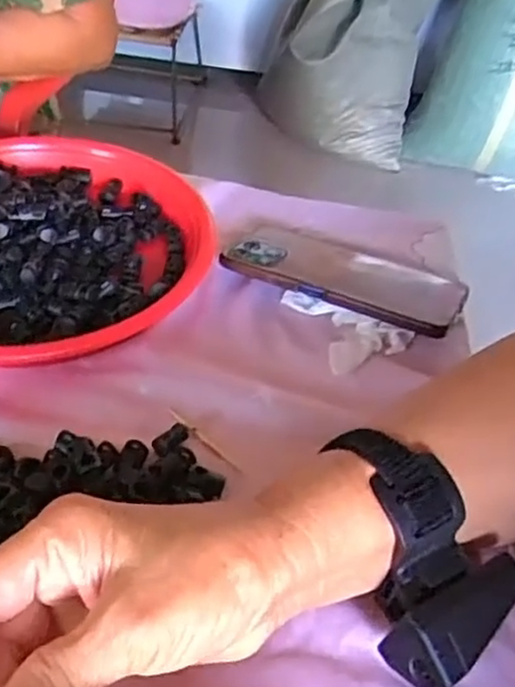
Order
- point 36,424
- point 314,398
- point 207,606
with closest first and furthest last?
point 207,606
point 36,424
point 314,398

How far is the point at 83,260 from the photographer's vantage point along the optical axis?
18.11 inches

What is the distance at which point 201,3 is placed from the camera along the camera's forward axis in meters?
1.796

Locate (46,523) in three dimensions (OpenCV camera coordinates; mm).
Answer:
(-77, 65, 240)

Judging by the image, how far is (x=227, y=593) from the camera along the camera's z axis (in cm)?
23.5

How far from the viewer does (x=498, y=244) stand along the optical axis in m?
1.679

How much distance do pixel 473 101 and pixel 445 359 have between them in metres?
1.260

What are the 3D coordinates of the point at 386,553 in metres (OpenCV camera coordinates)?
(0.053, 0.087, 0.291)

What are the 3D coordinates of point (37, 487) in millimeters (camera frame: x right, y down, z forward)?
(-106, 69, 318)

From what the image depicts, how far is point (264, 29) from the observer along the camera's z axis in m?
1.864

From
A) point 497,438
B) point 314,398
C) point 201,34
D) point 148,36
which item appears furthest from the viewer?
point 201,34

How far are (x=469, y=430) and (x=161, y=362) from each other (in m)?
0.179

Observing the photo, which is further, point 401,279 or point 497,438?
point 401,279

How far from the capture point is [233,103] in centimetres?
198.7

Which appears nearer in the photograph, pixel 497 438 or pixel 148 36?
pixel 497 438

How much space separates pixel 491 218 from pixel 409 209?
194mm

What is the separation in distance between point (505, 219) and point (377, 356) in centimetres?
136.6

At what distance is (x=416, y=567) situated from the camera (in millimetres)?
297

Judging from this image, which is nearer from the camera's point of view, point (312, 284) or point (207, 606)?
point (207, 606)

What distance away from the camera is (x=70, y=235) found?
465mm

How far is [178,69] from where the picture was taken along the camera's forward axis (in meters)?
1.923

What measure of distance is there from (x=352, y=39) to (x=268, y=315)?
1.249m

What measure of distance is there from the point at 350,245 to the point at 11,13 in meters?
0.419
